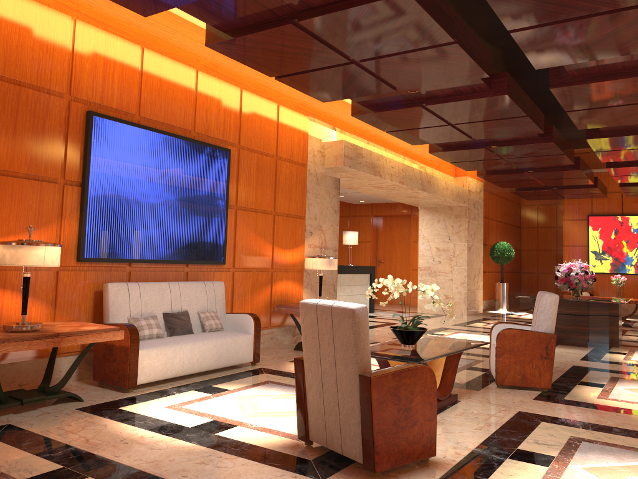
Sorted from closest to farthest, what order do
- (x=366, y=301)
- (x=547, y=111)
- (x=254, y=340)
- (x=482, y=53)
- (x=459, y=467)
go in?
1. (x=459, y=467)
2. (x=482, y=53)
3. (x=254, y=340)
4. (x=547, y=111)
5. (x=366, y=301)

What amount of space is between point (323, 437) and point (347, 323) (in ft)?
2.65

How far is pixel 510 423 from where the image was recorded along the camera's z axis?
4.30 meters

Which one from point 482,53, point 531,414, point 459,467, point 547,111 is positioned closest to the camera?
point 459,467

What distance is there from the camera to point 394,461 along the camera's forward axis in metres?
3.14

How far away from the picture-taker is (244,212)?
7254 mm

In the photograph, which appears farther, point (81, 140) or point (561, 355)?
point (561, 355)

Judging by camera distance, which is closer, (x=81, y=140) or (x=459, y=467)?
(x=459, y=467)

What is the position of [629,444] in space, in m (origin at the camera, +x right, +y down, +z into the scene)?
(2.17, 1.59, 3.86)

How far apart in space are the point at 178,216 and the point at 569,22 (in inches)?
171

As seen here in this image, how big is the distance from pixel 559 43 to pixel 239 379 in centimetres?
445

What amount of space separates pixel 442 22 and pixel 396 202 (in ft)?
35.1

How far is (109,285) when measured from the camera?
5.25m

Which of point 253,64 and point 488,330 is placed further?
point 488,330

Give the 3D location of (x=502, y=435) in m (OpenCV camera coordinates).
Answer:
(1.32, 1.57, 3.97)

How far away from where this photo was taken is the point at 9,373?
187 inches

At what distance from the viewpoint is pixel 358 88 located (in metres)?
6.61

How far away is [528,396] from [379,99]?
4054 mm

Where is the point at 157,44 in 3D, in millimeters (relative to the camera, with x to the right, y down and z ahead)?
(-1793, -1914, 6122)

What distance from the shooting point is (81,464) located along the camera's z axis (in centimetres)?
317

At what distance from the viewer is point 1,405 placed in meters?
3.98

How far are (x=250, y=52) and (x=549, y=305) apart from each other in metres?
3.94

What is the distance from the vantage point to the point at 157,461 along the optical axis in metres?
3.25
